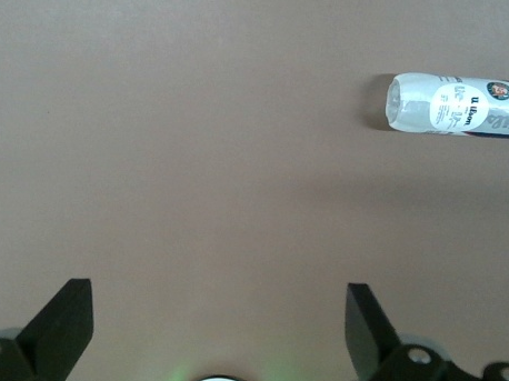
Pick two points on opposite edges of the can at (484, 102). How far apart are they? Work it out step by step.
Physical size ≈ 6.9 cm
Opposite edges: (482, 135), (486, 79)
Apparent size = √((486 - 482)² + (135 - 79)²) = 56 px
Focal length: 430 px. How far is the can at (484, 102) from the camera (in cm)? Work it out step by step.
Distance = focal length × physical size / apparent size = 430 × 6.9 / 56 = 53.0 cm
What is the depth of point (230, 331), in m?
0.673
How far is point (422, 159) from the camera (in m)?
0.601
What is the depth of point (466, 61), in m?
0.570
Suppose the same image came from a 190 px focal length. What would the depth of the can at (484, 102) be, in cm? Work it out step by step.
Distance = focal length × physical size / apparent size = 190 × 6.9 / 56 = 23.4 cm
